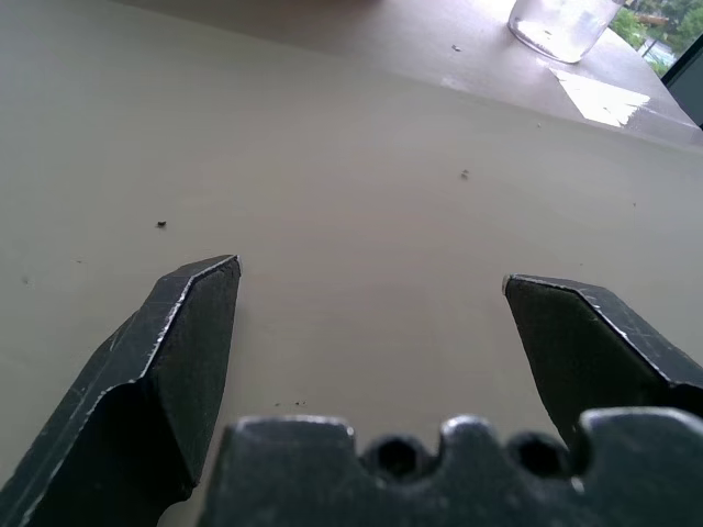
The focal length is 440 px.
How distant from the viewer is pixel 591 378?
2.86 inches

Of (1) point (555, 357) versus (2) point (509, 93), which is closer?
(1) point (555, 357)

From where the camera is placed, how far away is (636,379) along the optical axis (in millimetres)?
63

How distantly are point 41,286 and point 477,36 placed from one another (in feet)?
1.166

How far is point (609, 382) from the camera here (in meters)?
0.069

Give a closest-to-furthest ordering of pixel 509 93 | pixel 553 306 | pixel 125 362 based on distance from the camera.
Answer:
pixel 125 362, pixel 553 306, pixel 509 93

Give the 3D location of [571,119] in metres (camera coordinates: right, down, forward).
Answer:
(0.149, -0.095, 0.283)

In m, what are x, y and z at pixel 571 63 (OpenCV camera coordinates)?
(0.197, -0.174, 0.374)

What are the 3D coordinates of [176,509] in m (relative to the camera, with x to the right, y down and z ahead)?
(-0.029, 0.042, 0.072)

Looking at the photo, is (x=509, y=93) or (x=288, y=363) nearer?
(x=288, y=363)

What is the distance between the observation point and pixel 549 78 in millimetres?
328

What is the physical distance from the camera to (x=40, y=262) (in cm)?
10.3

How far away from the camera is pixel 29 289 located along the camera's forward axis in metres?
0.098

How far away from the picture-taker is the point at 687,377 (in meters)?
0.059

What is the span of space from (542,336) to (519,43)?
1.192 ft

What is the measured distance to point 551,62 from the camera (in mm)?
360

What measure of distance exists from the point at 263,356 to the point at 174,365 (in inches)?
1.56

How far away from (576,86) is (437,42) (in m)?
0.120

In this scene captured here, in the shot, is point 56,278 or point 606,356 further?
point 56,278

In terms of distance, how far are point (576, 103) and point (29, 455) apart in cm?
35.3

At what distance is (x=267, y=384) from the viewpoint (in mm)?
98

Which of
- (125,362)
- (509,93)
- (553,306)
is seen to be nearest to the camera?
(125,362)
